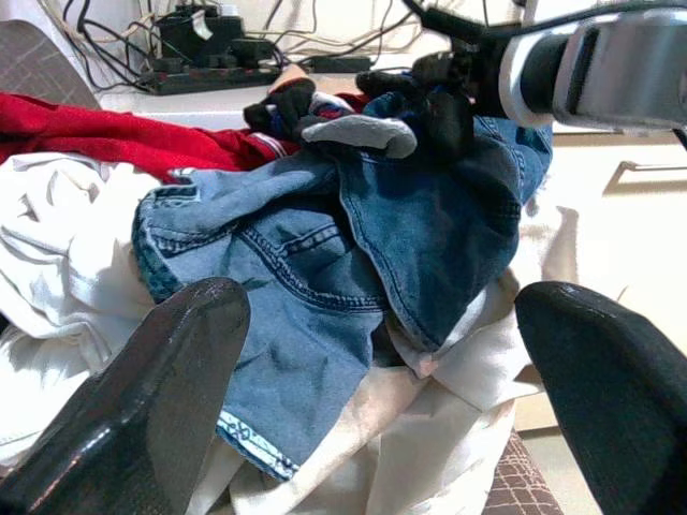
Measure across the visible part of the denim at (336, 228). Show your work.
Real size ≈ 15.9 cm
Edge pixels: (277, 161), (439, 346)
Apparent size = √((439 - 277)² + (346 - 161)²) = 246 px
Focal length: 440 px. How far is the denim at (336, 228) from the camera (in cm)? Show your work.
Distance from the camera = focal length · real size / apparent size = 440 · 15.9 / 246 = 28.4 cm
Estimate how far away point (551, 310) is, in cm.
9.0
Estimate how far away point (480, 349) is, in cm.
28.1
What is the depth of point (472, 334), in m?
0.289
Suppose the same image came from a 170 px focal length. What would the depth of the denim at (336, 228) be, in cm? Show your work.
Distance from the camera = focal length · real size / apparent size = 170 · 15.9 / 246 = 11.0 cm
